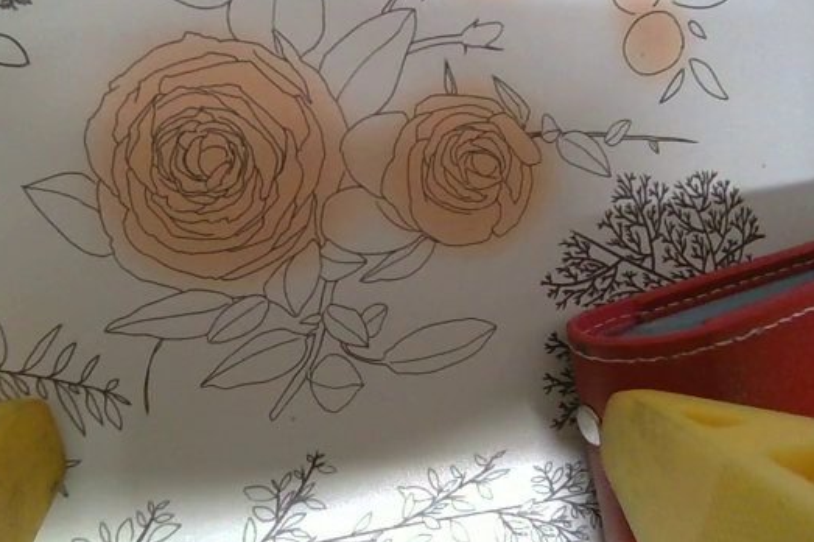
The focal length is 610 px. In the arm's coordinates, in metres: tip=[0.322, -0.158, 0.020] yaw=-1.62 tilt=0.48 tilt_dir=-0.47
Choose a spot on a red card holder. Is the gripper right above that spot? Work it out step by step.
Red card holder: at (738, 334)
Going straight down, the gripper lands at: (338, 398)
Gap right in the image ≈ 0.056 m
Gap up in the image ≈ 0.013 m
Image right, in the arm's axes = (cos(yaw), sin(yaw)) = (cos(-1.62), sin(-1.62)) = (-0.049, -0.999)
Image up, in the arm's axes = (-sin(yaw), cos(yaw)) = (0.999, -0.049)
Move = gap right · image right + gap up · image up = 0.056 · (-0.049, -0.999) + 0.013 · (0.999, -0.049) = (0.010, -0.057) m
Target = tip + move = (0.322, -0.158) + (0.010, -0.057) = (0.332, -0.215) m
Distance to move = √(0.010² + (-0.057)²) = 0.058 m
Lined up (within 0.02 m)? 0.058 ≥ 0.02, so no
